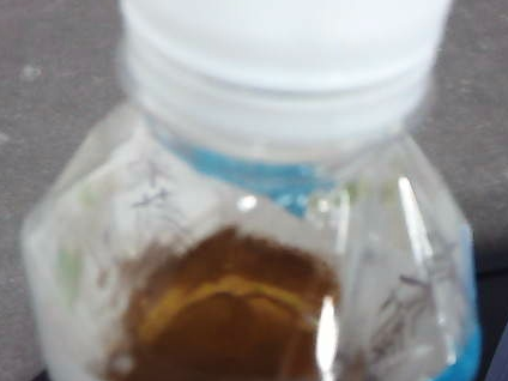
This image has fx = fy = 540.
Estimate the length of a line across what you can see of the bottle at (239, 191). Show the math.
True size ≈ 22.3 cm
Opposite edges: (49, 191), (447, 191)
Size in the image = 447 - 49 = 398 px
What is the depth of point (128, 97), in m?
0.369
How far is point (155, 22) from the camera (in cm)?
34.3
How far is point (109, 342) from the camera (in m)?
0.103
